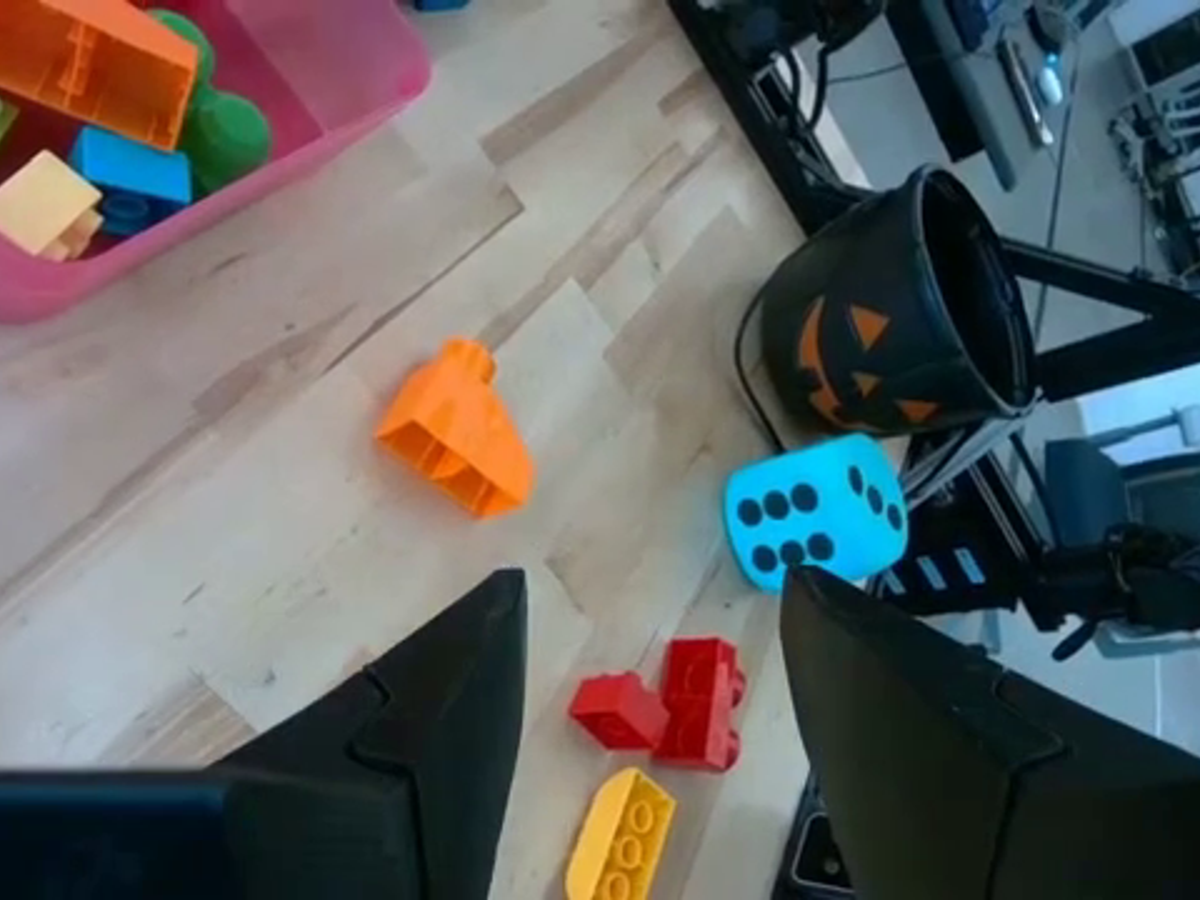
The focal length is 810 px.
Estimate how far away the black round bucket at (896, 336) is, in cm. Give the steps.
Actual span ≈ 15.0 cm
Edges: (867, 203), (915, 430)
Span in the image = √((915 − 867)² + (430 − 203)²) = 232 px
Depth = focal length × actual span ÷ span in the image = 810 × 15.0 ÷ 232 = 52.4 cm
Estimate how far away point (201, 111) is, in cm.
28.1
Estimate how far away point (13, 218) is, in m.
0.236
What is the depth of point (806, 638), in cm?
9.7
